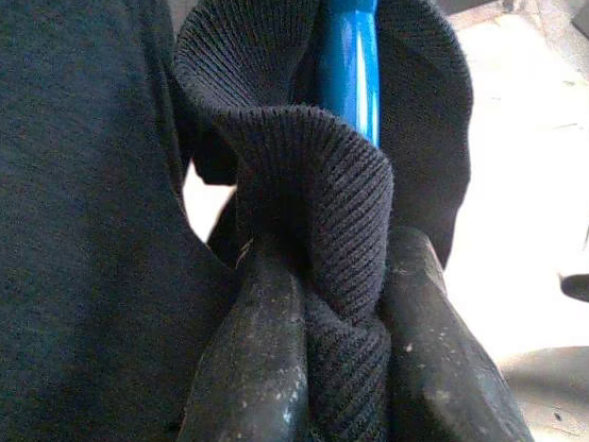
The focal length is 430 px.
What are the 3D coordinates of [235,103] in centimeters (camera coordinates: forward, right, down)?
(8.2, -1.1, -2.2)

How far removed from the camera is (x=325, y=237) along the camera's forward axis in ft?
0.209

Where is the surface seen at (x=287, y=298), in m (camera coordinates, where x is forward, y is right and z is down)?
(0.063, -0.001, 0.012)

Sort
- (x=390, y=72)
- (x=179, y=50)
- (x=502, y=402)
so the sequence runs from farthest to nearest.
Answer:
(x=390, y=72) > (x=179, y=50) > (x=502, y=402)

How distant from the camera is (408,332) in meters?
0.060

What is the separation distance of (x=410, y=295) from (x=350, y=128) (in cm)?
2.7

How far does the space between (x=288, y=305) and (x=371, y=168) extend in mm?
23

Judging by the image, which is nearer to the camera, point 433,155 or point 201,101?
point 201,101

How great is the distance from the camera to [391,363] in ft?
0.196

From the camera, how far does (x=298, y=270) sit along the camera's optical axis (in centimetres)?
7.0

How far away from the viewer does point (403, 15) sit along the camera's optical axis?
0.090 meters

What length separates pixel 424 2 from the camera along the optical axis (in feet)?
0.288

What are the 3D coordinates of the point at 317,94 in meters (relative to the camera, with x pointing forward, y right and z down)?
(0.089, 0.005, -0.026)

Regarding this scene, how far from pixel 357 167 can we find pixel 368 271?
0.016 metres

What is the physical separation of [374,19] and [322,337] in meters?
0.068

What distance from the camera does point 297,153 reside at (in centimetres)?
6.4

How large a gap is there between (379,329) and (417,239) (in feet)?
0.097

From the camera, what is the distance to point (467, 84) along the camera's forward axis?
9.3 centimetres

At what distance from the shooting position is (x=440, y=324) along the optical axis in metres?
0.060

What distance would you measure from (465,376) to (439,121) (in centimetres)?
6.6

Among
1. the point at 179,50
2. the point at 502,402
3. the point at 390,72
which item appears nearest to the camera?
the point at 502,402

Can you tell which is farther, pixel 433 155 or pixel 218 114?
pixel 433 155
